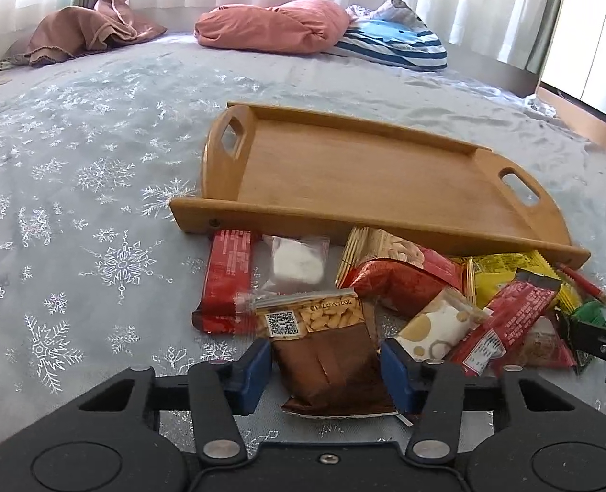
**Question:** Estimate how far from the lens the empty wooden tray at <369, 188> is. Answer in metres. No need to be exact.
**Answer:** 0.32 metres

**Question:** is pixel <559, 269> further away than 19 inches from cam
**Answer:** Nope

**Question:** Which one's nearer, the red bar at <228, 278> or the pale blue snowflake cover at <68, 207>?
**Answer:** The red bar

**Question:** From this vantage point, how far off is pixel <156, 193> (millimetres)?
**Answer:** 271 millimetres

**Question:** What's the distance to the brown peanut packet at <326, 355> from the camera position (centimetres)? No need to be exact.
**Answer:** 16 centimetres

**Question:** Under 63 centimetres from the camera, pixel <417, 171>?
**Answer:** Yep

